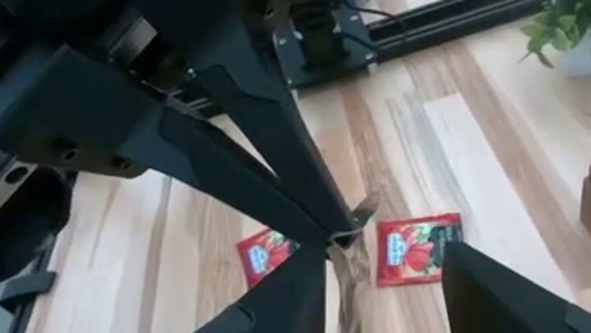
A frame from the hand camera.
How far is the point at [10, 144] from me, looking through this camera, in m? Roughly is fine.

0.12 metres

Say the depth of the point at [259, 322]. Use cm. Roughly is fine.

7 centimetres

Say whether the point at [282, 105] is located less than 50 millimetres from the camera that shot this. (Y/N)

N

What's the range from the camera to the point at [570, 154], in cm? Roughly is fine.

44 centimetres

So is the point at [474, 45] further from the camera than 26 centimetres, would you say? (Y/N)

Y

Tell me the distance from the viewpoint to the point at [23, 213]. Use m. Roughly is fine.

0.16 metres

